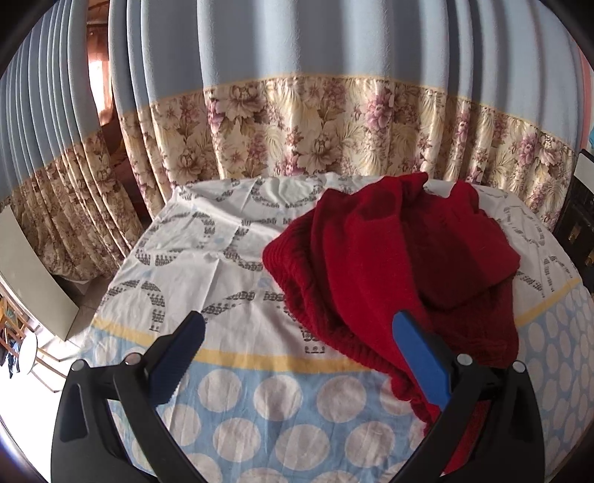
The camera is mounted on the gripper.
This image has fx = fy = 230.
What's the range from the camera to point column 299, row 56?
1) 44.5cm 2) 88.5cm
1

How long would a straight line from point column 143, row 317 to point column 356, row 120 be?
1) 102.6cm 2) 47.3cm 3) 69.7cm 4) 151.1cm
3

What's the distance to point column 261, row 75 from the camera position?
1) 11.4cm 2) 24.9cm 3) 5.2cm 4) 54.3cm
4

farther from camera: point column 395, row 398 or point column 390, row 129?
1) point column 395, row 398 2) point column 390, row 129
2

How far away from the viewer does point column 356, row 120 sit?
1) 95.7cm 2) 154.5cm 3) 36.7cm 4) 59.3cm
4

